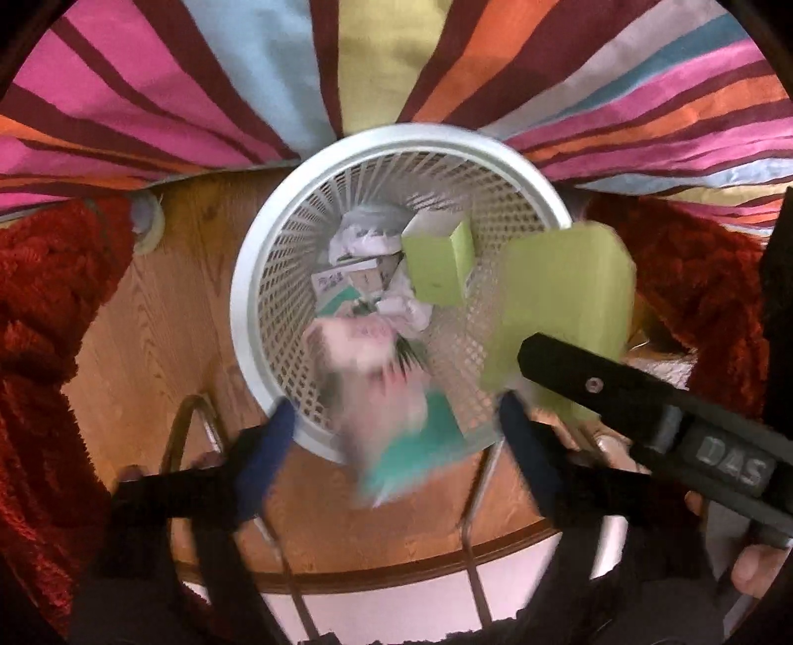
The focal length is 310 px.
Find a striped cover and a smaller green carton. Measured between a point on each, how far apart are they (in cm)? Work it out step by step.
Striped cover: at (623, 128), depth ≈ 9.4 cm
Smaller green carton: at (436, 240), depth ≈ 27.1 cm
Gap across the image ≈ 7.7 cm
Depth gap = 27.1 − 9.4 = 17.7 cm
Straight-line distance = √(gap across the image² + depth gap²) = √(7.7² + 17.7²) = 19.3 cm
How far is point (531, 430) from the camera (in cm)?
8.7
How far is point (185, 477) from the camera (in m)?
0.06
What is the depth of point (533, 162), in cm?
20.3
